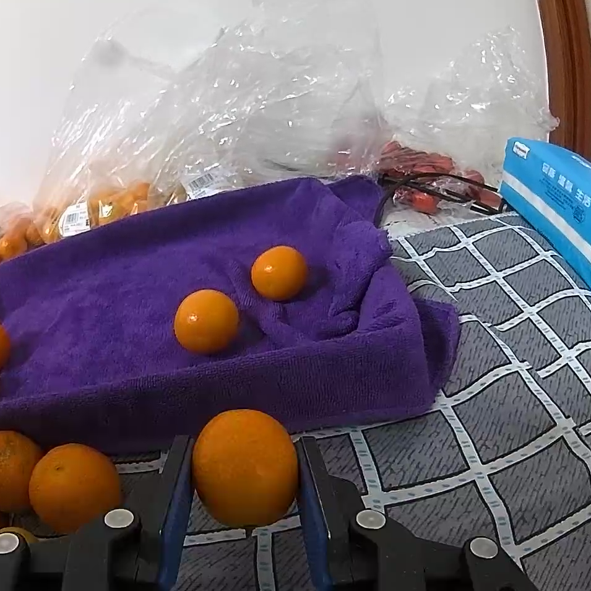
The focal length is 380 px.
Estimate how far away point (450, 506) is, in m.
0.115
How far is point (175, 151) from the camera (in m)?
0.341
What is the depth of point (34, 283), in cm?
31.4
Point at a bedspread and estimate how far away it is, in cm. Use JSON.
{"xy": [547, 424], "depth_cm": 11.6}
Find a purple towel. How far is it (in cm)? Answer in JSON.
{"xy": [127, 301], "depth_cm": 26.2}
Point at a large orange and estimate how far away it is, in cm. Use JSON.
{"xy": [245, 466], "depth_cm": 10.0}
